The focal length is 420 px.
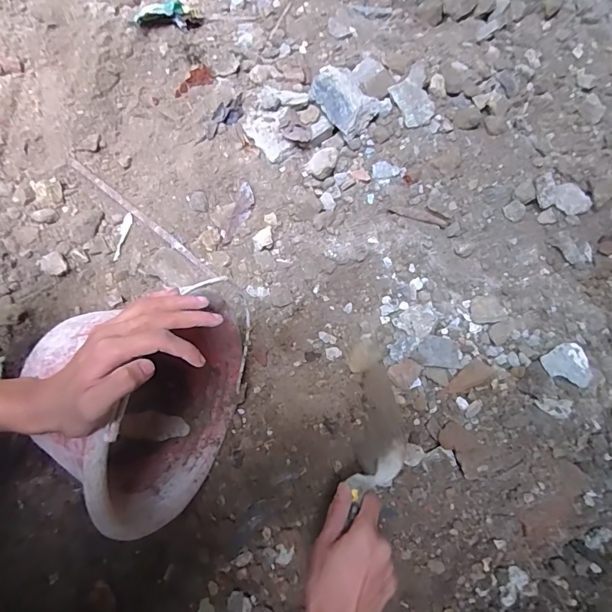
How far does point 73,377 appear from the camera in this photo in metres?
0.336

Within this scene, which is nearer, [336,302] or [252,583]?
[252,583]

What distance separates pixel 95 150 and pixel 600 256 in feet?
2.764

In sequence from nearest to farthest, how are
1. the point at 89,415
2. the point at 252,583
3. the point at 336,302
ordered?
the point at 89,415
the point at 252,583
the point at 336,302

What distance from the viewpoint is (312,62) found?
77.1 centimetres

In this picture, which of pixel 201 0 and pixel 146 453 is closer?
pixel 146 453

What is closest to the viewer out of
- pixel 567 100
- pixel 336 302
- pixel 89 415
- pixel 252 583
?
pixel 89 415

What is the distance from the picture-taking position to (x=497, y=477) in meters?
0.540

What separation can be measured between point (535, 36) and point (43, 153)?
0.976 meters

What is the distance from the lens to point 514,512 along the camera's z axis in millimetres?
527

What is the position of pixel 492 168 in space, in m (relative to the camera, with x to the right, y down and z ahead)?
(0.308, -0.227, 0.697)

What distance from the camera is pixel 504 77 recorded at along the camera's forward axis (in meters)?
0.755

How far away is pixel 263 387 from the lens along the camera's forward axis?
59.2 centimetres

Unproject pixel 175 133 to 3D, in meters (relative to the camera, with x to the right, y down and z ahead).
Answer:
(-0.218, -0.289, 0.708)

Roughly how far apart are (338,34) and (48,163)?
1.856 ft

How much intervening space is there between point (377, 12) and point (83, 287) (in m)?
0.765

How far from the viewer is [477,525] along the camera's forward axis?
542 mm

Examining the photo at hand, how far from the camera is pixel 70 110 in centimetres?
73.7

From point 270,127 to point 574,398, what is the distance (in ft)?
1.911

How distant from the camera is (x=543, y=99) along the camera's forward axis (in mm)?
809

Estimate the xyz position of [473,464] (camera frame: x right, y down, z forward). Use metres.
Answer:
(0.208, 0.197, 0.526)

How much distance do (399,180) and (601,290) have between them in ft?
1.096
